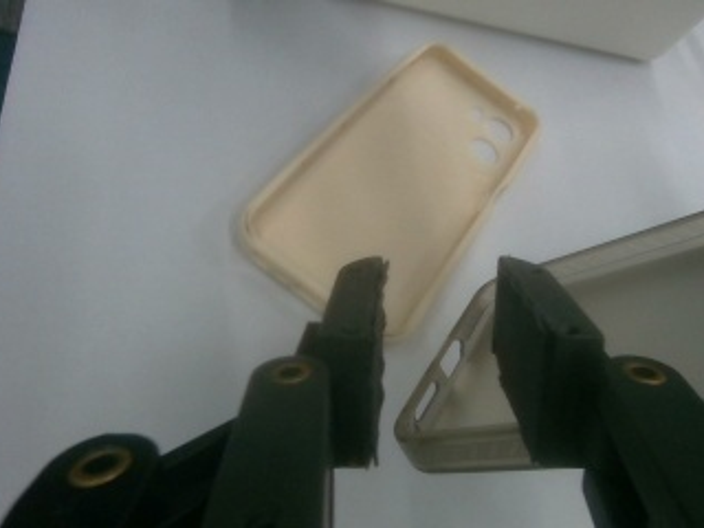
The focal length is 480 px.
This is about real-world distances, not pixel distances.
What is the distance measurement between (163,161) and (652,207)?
0.260 m

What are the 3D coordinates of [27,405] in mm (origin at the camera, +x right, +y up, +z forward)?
(-96, -42, 152)

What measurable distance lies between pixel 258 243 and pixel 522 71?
0.202 metres

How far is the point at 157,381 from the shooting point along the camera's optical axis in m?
0.163

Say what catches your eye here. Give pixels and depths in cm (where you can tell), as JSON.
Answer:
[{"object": "grey case", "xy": [636, 331]}, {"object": "beige case", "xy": [394, 207], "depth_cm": 21.6}]

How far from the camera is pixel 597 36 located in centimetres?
29.9

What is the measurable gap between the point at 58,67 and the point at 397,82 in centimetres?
15.0

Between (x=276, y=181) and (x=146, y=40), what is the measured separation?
3.52 inches

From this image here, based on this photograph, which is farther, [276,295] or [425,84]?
[425,84]

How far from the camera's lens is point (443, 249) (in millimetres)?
214

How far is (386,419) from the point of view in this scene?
0.579 ft

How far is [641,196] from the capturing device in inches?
10.53

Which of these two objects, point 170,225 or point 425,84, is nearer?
point 170,225

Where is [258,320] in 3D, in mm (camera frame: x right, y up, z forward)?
(-34, -21, 180)

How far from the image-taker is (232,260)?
0.613 ft

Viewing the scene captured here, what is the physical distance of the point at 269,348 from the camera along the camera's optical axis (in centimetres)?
17.6

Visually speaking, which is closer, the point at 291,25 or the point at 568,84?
the point at 291,25

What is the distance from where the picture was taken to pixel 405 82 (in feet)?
0.826
